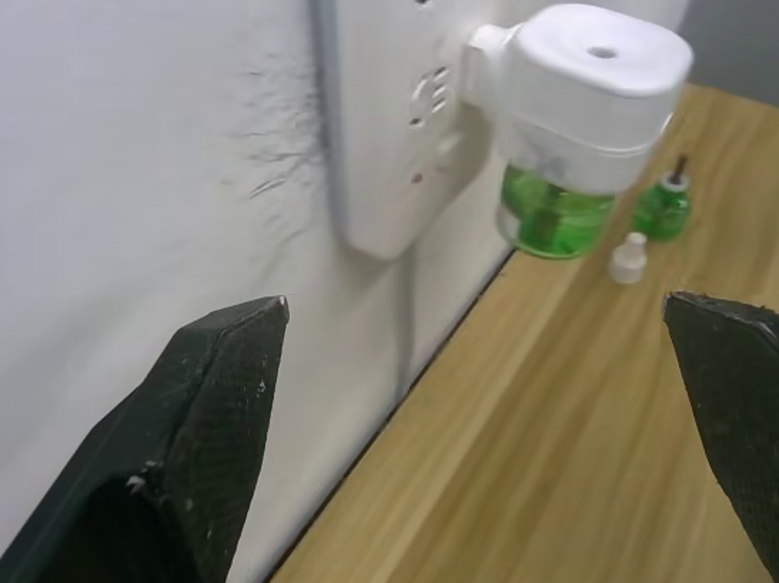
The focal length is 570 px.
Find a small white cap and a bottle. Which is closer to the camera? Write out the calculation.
Small white cap: pixel (629, 258), depth ≈ 44.0 cm
Bottle: pixel (551, 221), depth ≈ 20.9 cm
Comparison: 20.9 < 44.0
Answer: bottle
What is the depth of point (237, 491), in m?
0.076
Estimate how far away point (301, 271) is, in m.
0.218
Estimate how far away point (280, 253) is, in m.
0.201
